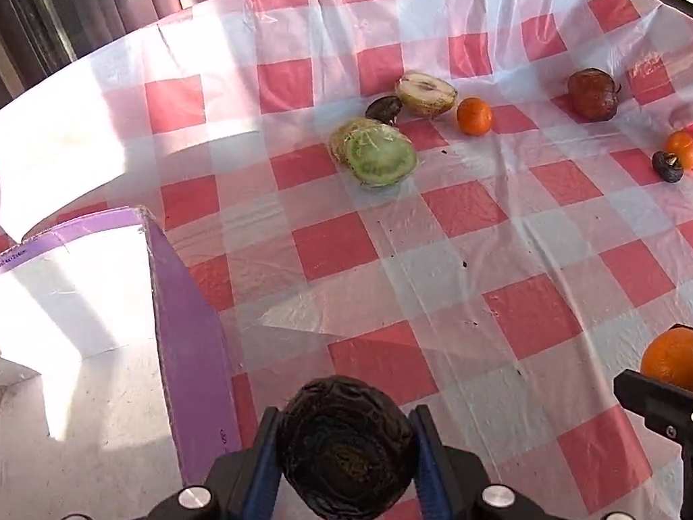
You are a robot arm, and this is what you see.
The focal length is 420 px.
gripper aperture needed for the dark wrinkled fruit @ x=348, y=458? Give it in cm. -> 3.9
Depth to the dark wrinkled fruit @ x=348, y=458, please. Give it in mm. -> 100
